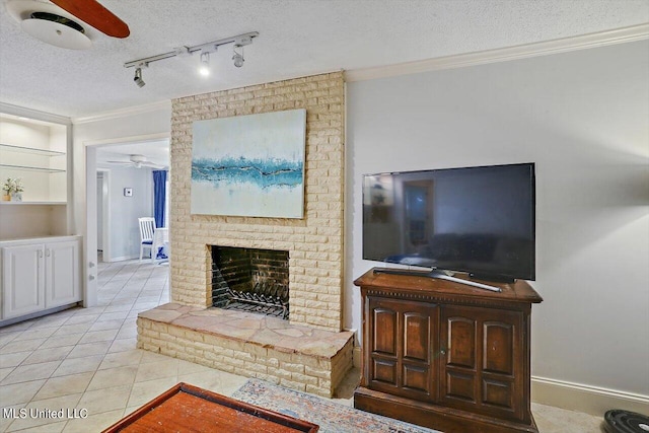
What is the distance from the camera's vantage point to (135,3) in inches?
67.0

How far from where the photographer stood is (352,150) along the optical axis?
8.67ft

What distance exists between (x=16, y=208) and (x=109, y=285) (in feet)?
5.87

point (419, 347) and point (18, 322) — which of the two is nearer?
point (419, 347)

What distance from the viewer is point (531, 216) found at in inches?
70.4

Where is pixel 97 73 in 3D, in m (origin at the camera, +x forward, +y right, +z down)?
(2.62, -1.91, -1.21)

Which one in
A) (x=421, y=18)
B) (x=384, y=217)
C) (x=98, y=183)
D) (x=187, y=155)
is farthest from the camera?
(x=98, y=183)

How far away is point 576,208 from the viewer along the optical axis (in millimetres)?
2053

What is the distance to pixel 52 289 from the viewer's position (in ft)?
12.1

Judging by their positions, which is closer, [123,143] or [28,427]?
[28,427]

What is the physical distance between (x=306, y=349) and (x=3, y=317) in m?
3.42

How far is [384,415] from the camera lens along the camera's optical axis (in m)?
1.98

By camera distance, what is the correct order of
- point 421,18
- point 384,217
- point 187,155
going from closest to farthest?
1. point 421,18
2. point 384,217
3. point 187,155

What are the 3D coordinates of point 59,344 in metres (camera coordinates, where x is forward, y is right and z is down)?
(2.98, -2.55, 1.23)

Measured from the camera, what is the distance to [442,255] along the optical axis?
2.07 m

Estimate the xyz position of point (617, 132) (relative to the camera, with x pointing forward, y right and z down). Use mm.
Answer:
(1977, 1865, -537)

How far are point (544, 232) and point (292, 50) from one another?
2.17 m

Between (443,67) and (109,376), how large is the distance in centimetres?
352

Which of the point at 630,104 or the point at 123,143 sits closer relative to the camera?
the point at 630,104

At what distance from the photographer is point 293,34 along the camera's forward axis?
2020 millimetres

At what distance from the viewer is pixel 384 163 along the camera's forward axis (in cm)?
254

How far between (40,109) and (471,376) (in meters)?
5.03

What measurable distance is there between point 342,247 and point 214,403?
1474 mm
